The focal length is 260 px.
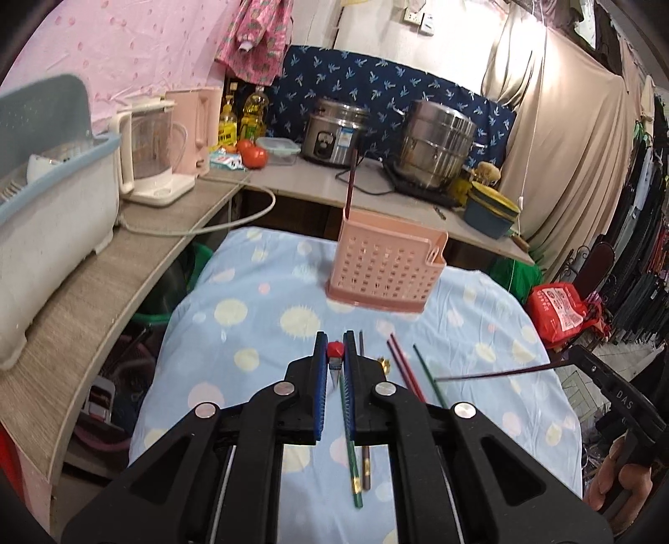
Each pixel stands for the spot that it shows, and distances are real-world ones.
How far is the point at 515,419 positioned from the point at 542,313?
82.3 centimetres

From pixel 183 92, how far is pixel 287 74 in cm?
72.3

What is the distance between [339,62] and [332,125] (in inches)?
16.23

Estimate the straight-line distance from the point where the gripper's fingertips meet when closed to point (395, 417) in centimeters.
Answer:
7.0

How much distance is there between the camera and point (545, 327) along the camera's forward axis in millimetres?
810

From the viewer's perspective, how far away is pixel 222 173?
0.626 metres

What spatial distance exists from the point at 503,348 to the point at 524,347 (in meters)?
0.066

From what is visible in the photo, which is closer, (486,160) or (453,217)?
(453,217)

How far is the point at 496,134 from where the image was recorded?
949mm

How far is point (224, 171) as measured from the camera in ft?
2.104

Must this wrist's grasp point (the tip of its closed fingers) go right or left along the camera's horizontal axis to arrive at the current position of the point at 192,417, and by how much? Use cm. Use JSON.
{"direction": "left", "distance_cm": 4.0}

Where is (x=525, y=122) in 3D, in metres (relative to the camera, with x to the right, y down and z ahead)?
(0.869, -0.677, 0.779)

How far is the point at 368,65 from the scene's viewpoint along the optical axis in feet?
2.879

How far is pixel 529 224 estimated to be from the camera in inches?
43.37

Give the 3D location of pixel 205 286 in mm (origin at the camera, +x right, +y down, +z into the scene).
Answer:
(-213, 24, 387)

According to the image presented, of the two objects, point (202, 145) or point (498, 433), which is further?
point (202, 145)

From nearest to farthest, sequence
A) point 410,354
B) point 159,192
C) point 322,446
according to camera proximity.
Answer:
1. point 322,446
2. point 410,354
3. point 159,192

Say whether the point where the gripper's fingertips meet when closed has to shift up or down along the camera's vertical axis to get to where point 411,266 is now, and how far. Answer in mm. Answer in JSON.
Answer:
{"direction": "up", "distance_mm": 43}

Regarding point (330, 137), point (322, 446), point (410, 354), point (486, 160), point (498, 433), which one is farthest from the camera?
point (486, 160)

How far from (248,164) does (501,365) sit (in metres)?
0.857

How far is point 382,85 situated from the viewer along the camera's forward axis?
935 millimetres

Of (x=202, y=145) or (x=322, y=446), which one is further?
(x=202, y=145)

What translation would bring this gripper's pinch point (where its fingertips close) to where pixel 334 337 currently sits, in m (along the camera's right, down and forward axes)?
(0.000, 0.063, 0.246)

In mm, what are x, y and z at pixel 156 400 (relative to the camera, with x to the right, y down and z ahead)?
(-216, 156, 227)

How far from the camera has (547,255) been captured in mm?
1100

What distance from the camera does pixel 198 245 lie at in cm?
71.4

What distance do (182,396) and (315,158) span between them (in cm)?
89.8
